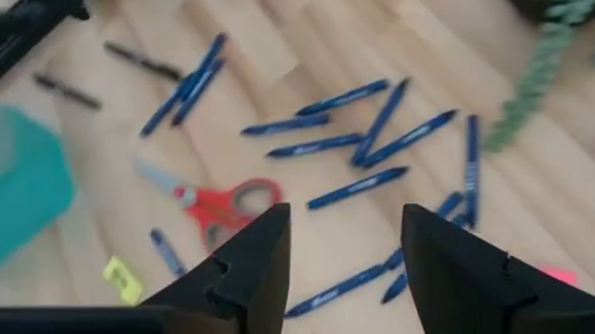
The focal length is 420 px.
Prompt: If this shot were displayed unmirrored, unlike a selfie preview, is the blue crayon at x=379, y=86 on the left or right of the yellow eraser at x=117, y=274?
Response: Right

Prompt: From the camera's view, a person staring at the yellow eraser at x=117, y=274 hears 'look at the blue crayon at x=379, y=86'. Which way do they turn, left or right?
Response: Right

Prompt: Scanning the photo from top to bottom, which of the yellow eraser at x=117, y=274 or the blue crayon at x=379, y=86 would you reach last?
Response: The yellow eraser

